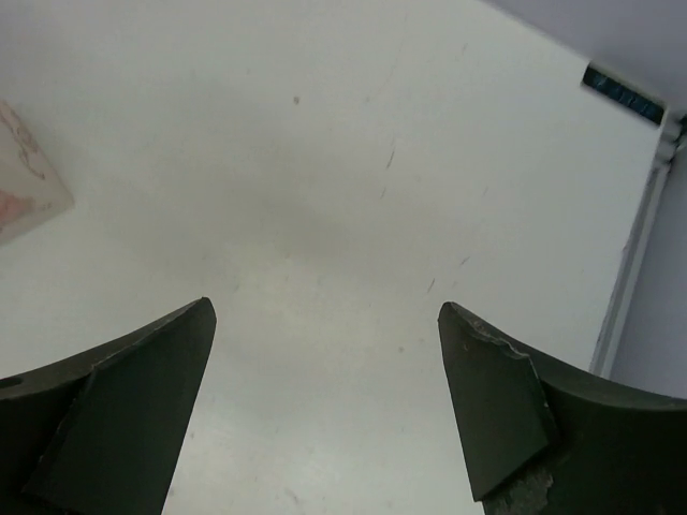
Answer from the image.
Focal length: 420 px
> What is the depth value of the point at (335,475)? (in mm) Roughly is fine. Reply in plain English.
Looks like 376mm.
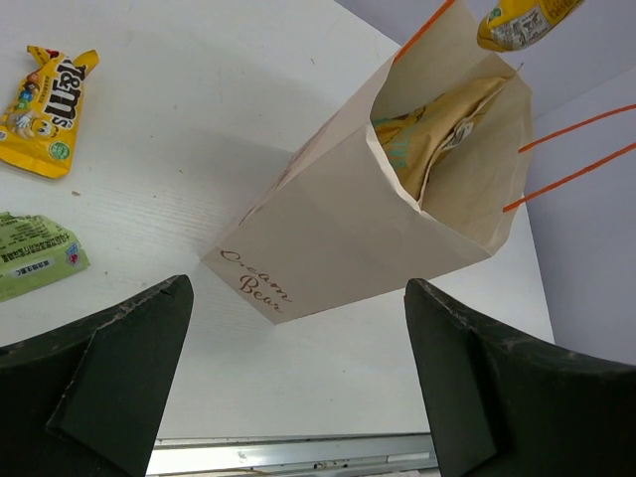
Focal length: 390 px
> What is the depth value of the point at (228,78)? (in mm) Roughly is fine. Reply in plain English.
Looks like 503mm.
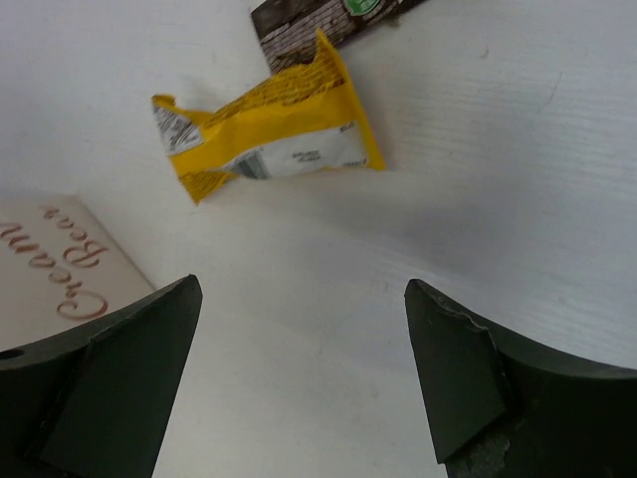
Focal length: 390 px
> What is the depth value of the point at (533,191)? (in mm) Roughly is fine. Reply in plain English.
Looks like 169mm.
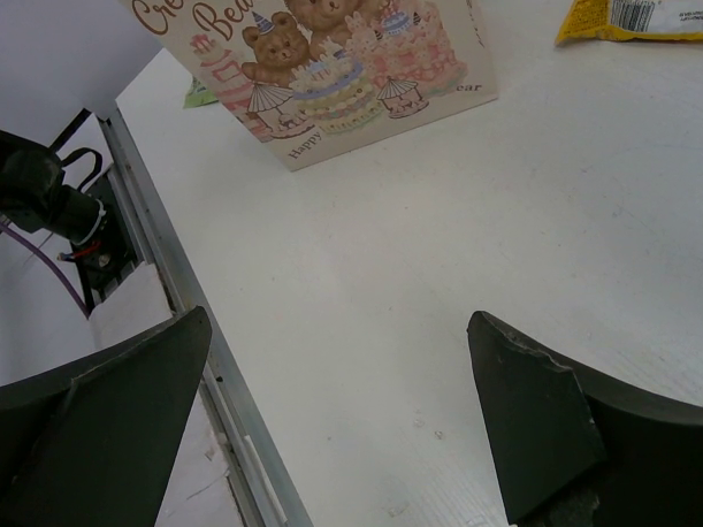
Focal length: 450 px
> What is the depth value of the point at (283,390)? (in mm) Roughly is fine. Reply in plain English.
Looks like 356mm.
